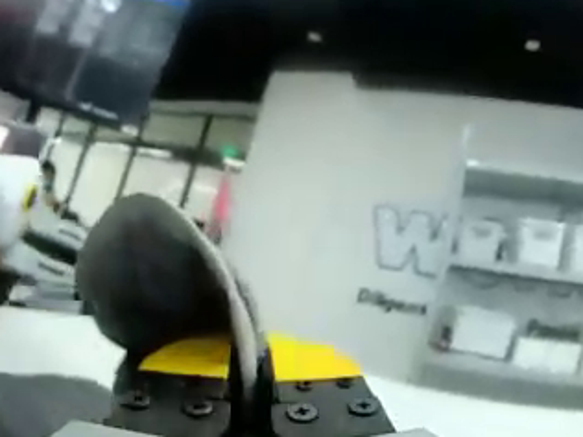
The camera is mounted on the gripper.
Query: How far does the camera sit from the point at x=312, y=76?
Result: 3.30 m, roughly.
Query: How far away does the point at x=24, y=194 sit from the point where this was shot?
Result: Estimated at 0.24 m.
Query: For this image, determine the depth of the point at x=537, y=259.
Result: Somewhere near 1.86 m.
